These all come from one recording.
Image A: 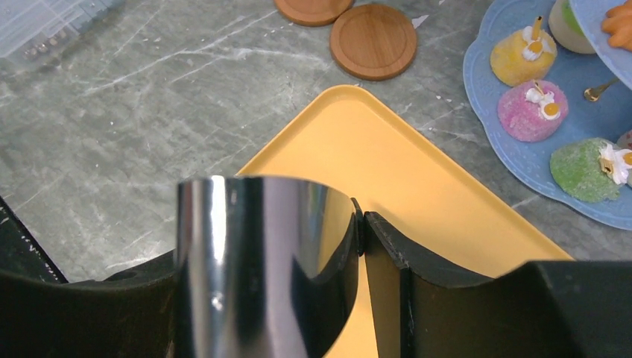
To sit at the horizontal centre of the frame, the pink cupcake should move left.
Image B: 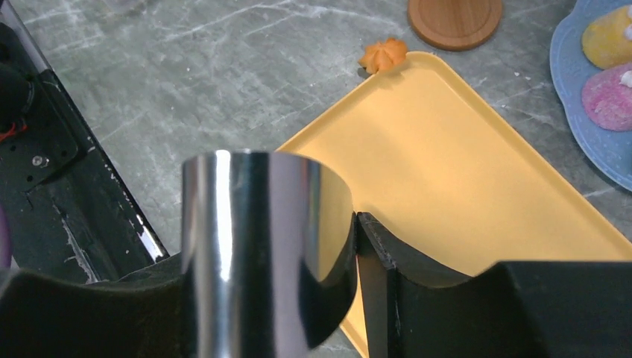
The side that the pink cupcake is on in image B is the right.
